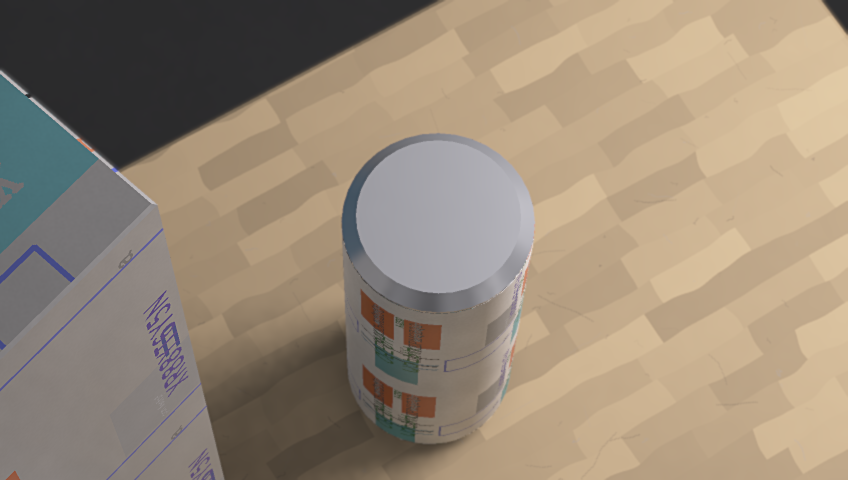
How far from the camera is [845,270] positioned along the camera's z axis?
2.451ft

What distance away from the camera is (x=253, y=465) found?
2.357 feet

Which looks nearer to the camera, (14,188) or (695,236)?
(14,188)

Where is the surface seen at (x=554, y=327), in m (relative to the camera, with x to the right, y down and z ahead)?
(0.043, 0.029, 0.738)

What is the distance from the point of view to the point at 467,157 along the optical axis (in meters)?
0.613

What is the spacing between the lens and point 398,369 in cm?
65.3

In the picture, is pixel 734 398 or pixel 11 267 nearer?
pixel 11 267

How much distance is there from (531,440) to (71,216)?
31.7 cm

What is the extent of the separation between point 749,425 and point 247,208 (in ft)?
0.597

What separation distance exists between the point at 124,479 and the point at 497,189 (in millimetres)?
136

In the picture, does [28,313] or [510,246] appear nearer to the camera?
[28,313]

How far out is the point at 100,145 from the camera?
152.5 centimetres

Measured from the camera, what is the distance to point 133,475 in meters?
0.545

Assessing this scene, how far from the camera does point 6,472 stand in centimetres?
46.7

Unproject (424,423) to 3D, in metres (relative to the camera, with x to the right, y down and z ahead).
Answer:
(0.000, 0.057, 0.697)

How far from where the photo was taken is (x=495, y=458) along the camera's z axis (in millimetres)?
721

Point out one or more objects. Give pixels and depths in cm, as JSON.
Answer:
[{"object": "can", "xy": [434, 284], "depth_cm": 59.9}]

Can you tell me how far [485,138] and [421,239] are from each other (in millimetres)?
163
